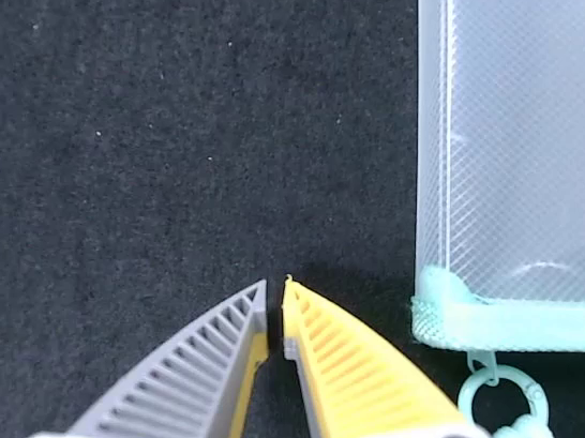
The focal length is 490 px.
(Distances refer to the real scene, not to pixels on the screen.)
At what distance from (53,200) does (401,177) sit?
4.02 inches

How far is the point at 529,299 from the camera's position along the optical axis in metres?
0.133

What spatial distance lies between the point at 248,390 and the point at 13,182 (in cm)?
9.6

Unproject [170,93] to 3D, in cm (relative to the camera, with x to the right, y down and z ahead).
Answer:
(-3.6, -3.7, 14.5)

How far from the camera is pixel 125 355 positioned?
140mm

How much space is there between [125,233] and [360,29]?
0.091 meters

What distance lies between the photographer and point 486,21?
0.139 meters

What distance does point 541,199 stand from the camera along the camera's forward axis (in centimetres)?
13.5

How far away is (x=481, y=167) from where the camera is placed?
13.7 cm

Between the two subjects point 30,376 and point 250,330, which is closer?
point 250,330

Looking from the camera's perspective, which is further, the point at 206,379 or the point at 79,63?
the point at 79,63

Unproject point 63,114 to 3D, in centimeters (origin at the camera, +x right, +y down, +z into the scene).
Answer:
(-6.8, -3.1, 14.7)

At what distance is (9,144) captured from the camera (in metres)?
0.148

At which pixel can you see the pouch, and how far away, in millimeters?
(534, 129), 136 millimeters

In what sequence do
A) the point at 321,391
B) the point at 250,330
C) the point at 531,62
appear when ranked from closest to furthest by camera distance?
the point at 321,391 → the point at 250,330 → the point at 531,62

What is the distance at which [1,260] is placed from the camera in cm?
14.5

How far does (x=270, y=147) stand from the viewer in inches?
5.58
